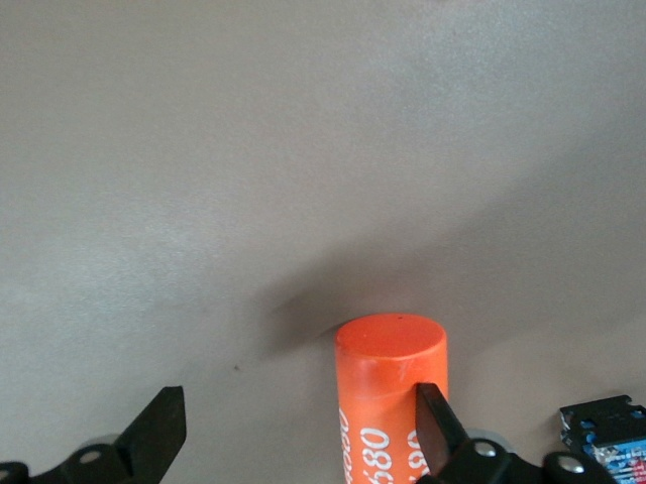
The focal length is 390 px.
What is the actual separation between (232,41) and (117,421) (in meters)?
0.19

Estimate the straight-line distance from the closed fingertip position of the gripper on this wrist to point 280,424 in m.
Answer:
0.04

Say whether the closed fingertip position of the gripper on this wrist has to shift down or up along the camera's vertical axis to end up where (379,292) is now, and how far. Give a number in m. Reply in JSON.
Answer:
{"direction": "up", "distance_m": 0.041}

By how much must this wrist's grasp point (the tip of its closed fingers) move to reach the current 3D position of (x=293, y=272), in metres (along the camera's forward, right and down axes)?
(0.015, -0.005, -0.050)

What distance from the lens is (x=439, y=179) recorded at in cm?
17.0

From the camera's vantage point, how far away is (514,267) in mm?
176

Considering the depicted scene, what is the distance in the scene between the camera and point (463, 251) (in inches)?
6.90

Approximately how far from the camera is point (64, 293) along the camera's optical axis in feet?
0.61

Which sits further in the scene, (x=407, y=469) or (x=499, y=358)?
(x=499, y=358)

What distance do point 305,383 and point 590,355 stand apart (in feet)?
0.45

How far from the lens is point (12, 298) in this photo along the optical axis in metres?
0.19

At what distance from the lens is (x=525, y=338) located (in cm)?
18.2

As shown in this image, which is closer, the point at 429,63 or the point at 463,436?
the point at 463,436

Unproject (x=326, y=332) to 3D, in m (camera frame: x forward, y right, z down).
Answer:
(0.185, 0.000, 0.041)

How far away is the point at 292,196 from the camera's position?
173 mm

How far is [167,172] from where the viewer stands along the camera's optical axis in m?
0.17

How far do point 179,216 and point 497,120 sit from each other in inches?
5.71

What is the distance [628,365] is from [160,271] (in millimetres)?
224

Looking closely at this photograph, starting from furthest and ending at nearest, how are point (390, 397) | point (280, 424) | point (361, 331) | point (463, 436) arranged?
point (280, 424)
point (361, 331)
point (390, 397)
point (463, 436)

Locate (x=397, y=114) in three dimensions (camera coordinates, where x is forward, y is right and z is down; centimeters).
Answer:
(16.6, 3.0, -5.6)

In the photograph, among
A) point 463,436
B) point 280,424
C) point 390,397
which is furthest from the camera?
point 280,424

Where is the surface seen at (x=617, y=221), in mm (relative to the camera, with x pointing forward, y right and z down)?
(170, 128, -11)

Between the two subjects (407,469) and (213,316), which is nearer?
(407,469)

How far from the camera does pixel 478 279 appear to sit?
17.7cm

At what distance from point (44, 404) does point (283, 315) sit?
5.20 inches

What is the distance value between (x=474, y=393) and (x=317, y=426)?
78mm

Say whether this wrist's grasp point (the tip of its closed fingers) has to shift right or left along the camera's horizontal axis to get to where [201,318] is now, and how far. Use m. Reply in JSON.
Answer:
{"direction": "left", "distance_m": 0.049}
